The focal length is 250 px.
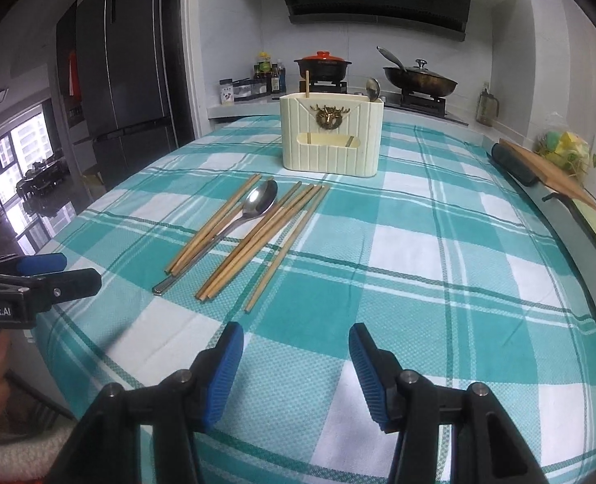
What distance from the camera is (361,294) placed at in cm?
20.3

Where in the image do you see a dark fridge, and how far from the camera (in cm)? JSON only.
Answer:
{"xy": [122, 79], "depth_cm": 80.8}

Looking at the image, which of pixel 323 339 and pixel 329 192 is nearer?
pixel 323 339

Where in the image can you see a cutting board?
(549, 173)

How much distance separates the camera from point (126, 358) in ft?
0.48

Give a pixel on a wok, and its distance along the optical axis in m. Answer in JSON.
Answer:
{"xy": [420, 81], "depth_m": 0.729}

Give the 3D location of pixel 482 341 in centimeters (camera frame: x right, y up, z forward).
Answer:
(15.2, -7.8, 15.4)

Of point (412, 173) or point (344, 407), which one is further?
point (412, 173)

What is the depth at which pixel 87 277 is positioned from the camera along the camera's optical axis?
4.74 inches

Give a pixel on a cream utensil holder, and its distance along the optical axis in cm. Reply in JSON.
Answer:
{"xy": [331, 131], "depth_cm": 35.6}

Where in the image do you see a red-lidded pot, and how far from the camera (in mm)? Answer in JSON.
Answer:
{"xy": [323, 65], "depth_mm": 855}

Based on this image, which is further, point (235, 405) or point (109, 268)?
point (109, 268)

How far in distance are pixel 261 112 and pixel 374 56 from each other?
2.451 feet

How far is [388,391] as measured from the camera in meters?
0.07

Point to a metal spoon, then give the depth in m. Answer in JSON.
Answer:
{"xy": [253, 206], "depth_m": 0.301}

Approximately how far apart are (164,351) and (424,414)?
0.17 metres

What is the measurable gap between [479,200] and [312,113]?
1.012 ft

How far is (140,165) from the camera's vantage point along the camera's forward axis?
109.8 centimetres

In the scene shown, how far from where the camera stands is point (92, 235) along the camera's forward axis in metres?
0.29

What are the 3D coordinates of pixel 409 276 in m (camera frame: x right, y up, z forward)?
(0.104, -0.031, 0.217)

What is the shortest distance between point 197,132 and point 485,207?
0.98 m

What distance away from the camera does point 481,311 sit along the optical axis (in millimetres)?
177

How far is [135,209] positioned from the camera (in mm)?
341
